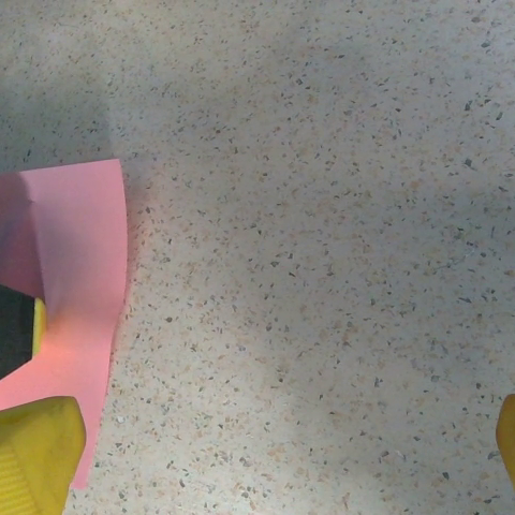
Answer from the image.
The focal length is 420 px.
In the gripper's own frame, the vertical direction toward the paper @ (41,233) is down.
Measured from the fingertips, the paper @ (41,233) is 25.7cm away.
